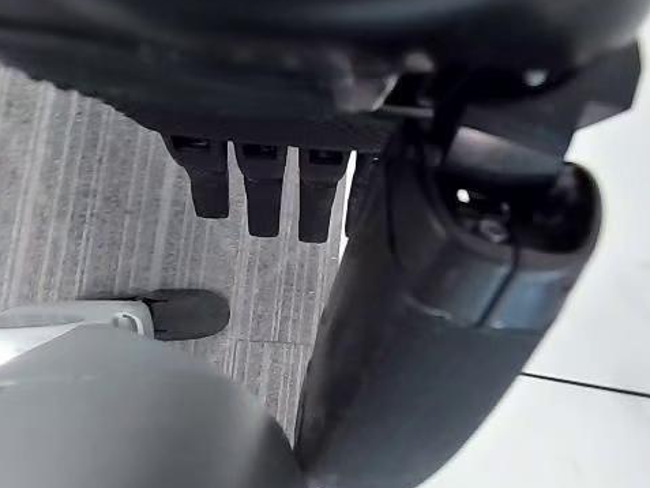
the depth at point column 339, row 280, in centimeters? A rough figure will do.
6 cm, roughly.
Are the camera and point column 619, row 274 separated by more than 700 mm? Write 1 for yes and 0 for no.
0
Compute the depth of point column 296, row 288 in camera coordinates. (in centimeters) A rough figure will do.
Close to 66 cm.
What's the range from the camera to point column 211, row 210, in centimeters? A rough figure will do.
Roughly 14 cm from the viewpoint.
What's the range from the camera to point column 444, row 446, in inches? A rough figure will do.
Its depth is about 3 in.
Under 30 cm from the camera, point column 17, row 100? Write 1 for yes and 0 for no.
0
